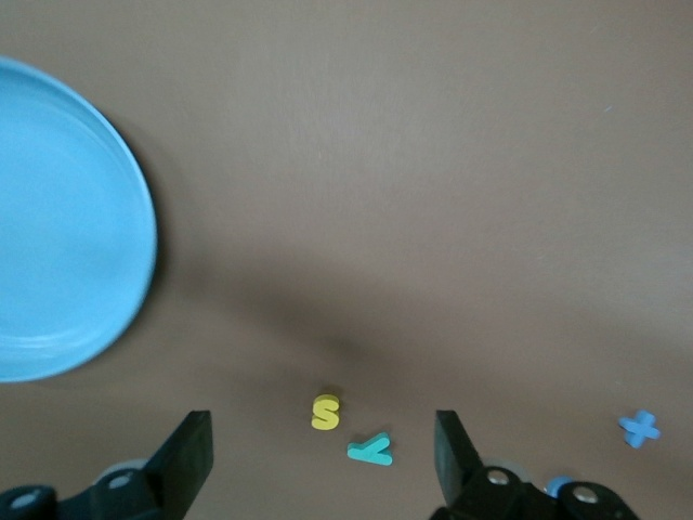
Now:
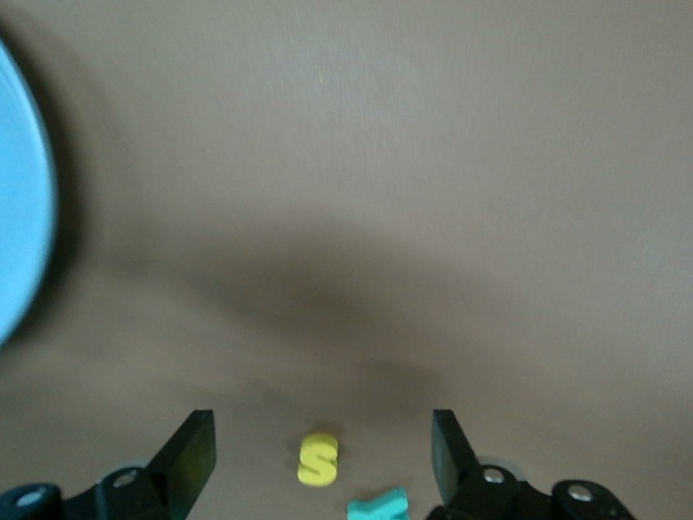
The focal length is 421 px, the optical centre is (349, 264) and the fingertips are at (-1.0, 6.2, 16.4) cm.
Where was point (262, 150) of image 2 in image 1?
[283, 203]
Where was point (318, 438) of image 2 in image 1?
[325, 397]
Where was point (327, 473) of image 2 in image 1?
[332, 420]
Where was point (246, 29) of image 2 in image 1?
[271, 126]
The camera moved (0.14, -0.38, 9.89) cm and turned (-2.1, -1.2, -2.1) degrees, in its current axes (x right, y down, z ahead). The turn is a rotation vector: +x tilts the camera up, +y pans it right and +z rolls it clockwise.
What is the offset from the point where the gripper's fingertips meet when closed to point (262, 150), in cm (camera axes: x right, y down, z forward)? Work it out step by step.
Match in image 1: (283, 203)
Lens distortion: small
Without the rotation = (283, 203) rotated by (2.1, 1.2, 2.1) degrees = (294, 185)
Disparity in y = 185 - 150 = 35 px
Pixels from centre = 185 - 264 = -79 px
Depth = (focal length * move down - pixels from centre * move ahead) / disparity = (421 * (-0.38) - (-79) * 9.89) / 35 = (-159.98 - (-781.31)) / 35 = 621.33 / 35 = 17.8 cm
Right of the camera = (x - centre x) * depth / focal length = (262 - 349) * 17.8 / 421 = -3.7 cm
Down from the camera = (y - centre y) * depth / focal length = (150 - 264) * 17.8 / 421 = -4.8 cm
Offset = (right, down, depth) - fingertips = (-3.7, -4.8, 17.8) - (-1.0, 6.2, 16.4) = (-2.7, -11.0, 1.4) cm
Would the fingertips close on that exact spot? no
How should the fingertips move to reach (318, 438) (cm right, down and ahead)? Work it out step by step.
Match in image 1: (325, 397)
Lens distortion: small
Without the rotation = (325, 397) rotated by (2.1, 1.2, 2.1) degrees = (330, 379)
Disparity in y = 379 - 438 = -59 px
Pixels from centre = 379 - 264 = 115 px
Depth = (focal length * move down - pixels from centre * move ahead) / disparity = (421 * (-0.38) - 115 * 9.89) / (-59) = (-159.98 - 1137.35) / (-59) = -1297.33 / (-59) = 22.0 cm
Right of the camera = (x - centre x) * depth / focal length = (318 - 349) * 22.0 / 421 = -1.6 cm
Down from the camera = (y - centre y) * depth / focal length = (438 - 264) * 22.0 / 421 = 9.1 cm
Offset = (right, down, depth) - fingertips = (-1.6, 9.1, 22.0) - (-1.0, 6.2, 16.4) = (-0.6, 2.9, 5.6) cm
Would the fingertips close on that exact spot? no
